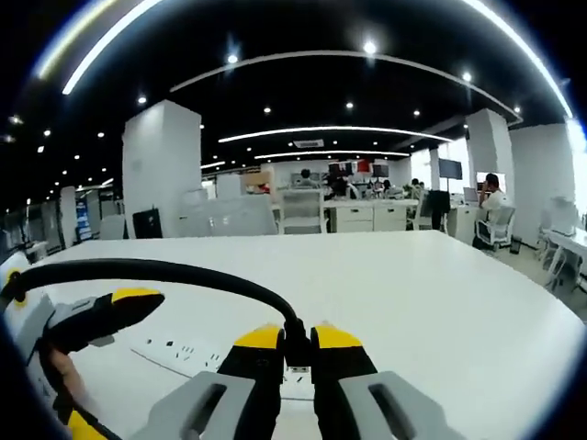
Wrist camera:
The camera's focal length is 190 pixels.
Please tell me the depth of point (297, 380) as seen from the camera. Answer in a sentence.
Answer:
It's roughly 13.5 cm from the lens.
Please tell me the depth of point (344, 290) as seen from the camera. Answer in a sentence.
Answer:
It's roughly 30.6 cm from the lens.
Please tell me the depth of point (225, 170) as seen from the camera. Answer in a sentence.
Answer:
It's roughly 504.6 cm from the lens.
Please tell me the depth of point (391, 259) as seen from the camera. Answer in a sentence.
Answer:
It's roughly 42.2 cm from the lens.
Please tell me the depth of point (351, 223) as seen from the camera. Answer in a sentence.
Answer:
It's roughly 201.5 cm from the lens.
